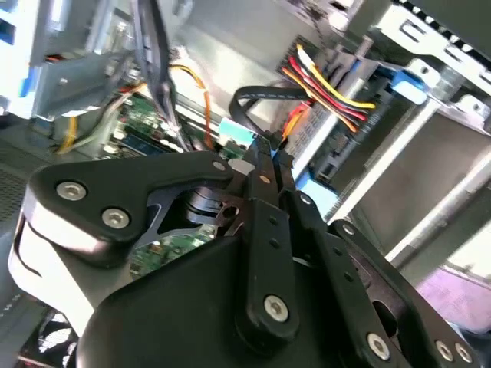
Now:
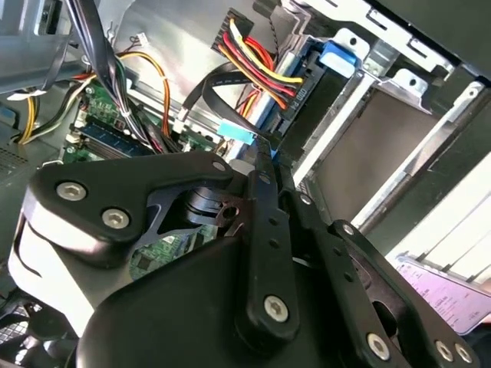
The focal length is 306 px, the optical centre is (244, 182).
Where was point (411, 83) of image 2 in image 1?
[474, 109]
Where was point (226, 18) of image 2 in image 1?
[293, 44]
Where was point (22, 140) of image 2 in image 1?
[61, 151]
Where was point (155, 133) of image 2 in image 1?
[201, 146]
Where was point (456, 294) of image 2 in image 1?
[476, 296]
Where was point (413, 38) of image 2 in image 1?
[486, 70]
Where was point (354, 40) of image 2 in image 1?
[426, 69]
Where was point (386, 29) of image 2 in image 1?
[461, 61]
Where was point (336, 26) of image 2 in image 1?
[404, 54]
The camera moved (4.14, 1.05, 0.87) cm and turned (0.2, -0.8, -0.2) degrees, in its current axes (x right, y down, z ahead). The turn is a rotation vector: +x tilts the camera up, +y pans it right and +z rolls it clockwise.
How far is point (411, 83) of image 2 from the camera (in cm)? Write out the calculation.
Match in image 1: (474, 109)
Lens distortion: small
Without the rotation = (474, 109) rotated by (-0.2, 0.8, 0.2) degrees = (481, 110)
Parallax in x = 481 - 411 = 70 px
Pixels from centre = 481 - 244 = 237 px
Depth = (focal length * move right - pixels from centre * move ahead) / parallax = (306 * 4.14 - 237 * 0.87) / 70 = (1266.84 - 206.19) / 70 = 1060.65 / 70 = 15.2 cm
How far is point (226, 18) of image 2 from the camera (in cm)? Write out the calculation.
Match in image 1: (293, 44)
Lens distortion: small
Without the rotation = (293, 44) rotated by (-0.2, 0.8, 0.2) degrees = (298, 45)
Parallax in x = 298 - 226 = 72 px
Pixels from centre = 298 - 244 = 54 px
Depth = (focal length * move right - pixels from centre * move ahead) / parallax = (306 * 4.14 - 54 * 0.87) / 72 = (1266.84 - 46.98) / 72 = 1219.86 / 72 = 16.9 cm
